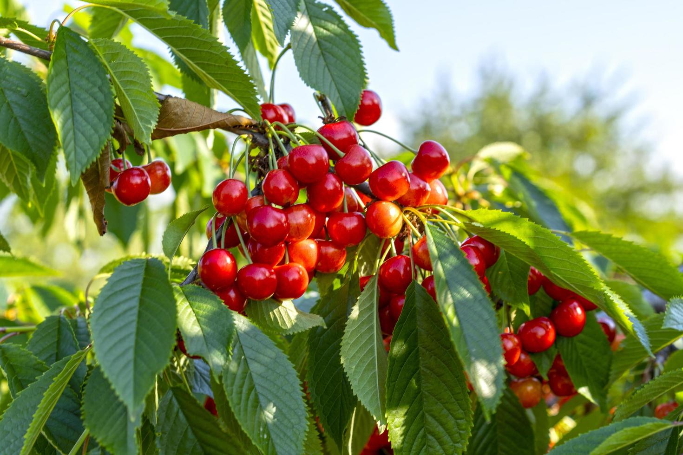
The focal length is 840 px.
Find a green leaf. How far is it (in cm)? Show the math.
Position in the image: (469, 317)
Endpoints: (433, 227), (495, 408)
Size in the image = sqrt((495 - 433)**2 + (408 - 227)**2) = 191 px
Actual size ~ 8.4 cm
Depth = focal length * actual size / size in the image = 840 * 8.4 / 191 = 36.9 cm
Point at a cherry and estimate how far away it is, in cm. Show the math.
Position in the image: (430, 161)
Endpoints: (423, 179), (438, 142)
Size in the image = sqrt((438 - 423)**2 + (179 - 142)**2) = 40 px
Actual size ~ 2.2 cm
Depth = focal length * actual size / size in the image = 840 * 2.2 / 40 = 46.2 cm
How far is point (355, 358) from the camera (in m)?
0.407
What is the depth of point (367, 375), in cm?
40.6
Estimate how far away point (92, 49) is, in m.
0.418
